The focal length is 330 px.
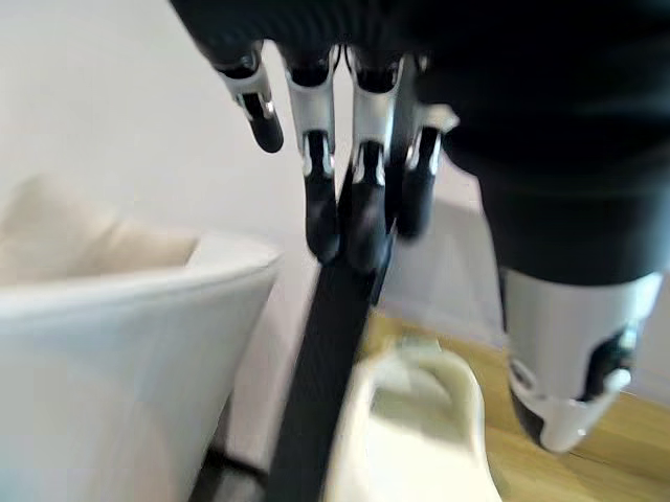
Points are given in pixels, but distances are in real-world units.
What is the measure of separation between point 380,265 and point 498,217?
0.041 meters

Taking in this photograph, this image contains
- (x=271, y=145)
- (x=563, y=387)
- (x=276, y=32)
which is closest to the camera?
(x=276, y=32)

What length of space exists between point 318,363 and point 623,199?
9.1 cm

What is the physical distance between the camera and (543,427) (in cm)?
10.2

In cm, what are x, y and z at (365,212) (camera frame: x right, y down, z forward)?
(0.8, -1.8, 10.4)

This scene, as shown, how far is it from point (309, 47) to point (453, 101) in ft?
0.113

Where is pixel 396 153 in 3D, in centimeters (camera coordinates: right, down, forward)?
(1.9, -4.1, 11.6)

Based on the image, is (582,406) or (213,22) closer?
(213,22)

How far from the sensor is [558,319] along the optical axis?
0.084 m

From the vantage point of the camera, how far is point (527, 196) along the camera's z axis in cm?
7.0

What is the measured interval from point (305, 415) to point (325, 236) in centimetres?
6.4

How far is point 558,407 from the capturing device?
9.6 cm

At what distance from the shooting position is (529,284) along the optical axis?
0.085m

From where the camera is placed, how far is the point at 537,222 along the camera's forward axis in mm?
72

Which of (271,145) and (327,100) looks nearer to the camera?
(327,100)

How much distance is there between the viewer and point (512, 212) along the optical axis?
75 millimetres

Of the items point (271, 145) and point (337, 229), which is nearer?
point (337, 229)

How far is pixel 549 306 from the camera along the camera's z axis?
84 millimetres

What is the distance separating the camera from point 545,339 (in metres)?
0.089

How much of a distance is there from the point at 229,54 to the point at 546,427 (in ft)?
0.459

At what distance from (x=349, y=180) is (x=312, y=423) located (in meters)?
0.089

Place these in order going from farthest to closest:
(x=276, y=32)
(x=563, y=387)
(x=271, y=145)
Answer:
(x=271, y=145)
(x=563, y=387)
(x=276, y=32)

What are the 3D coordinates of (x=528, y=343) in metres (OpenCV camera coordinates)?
(0.053, 0.021, 0.093)
